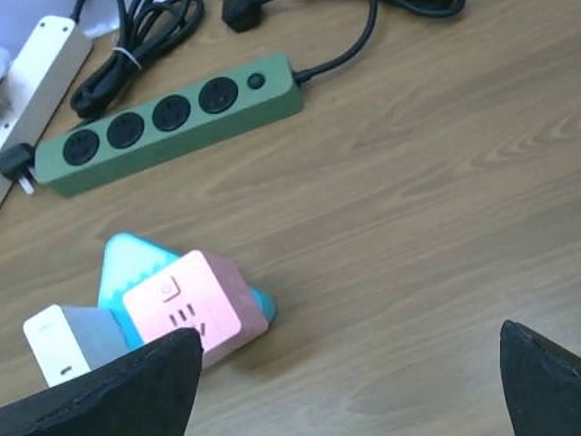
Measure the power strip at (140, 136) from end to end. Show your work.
Physical span ≈ 24.6 cm
Opposite edges: (36, 175), (293, 80)
Span in pixels = √((293 - 36)² + (175 - 80)²) = 274 px
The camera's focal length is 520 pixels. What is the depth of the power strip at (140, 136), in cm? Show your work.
Depth = focal length × physical span / span in pixels = 520 × 24.6 / 274 = 46.7 cm
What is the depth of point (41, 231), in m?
0.473
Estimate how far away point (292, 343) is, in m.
0.388
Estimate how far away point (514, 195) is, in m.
0.390
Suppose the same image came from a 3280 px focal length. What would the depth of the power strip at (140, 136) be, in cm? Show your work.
Depth = focal length × physical span / span in pixels = 3280 × 24.6 / 274 = 294.5 cm
